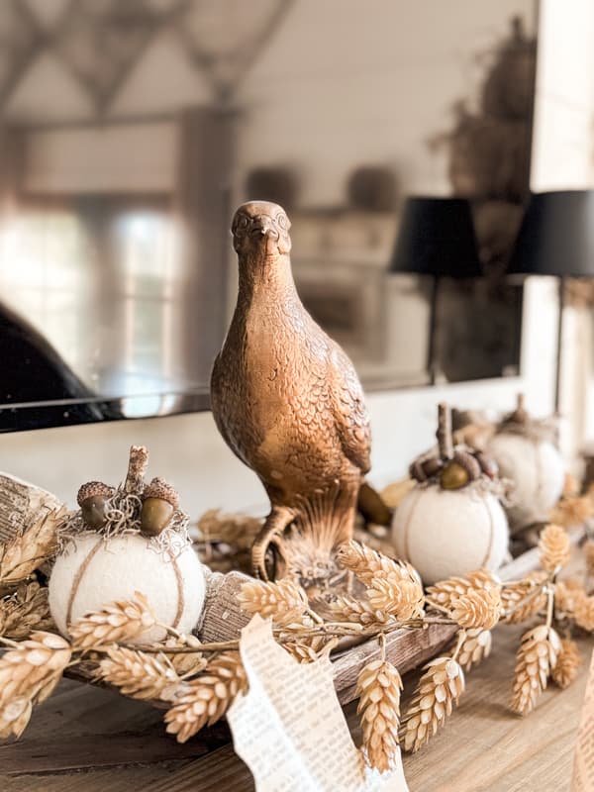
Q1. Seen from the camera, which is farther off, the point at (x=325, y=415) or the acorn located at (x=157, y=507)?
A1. point at (x=325, y=415)

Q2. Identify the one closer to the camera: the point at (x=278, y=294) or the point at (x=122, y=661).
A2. point at (x=122, y=661)

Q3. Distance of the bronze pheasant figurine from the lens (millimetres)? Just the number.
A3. 820

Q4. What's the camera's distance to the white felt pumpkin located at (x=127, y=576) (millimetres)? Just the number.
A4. 718

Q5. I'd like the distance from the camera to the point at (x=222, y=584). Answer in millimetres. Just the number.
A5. 785

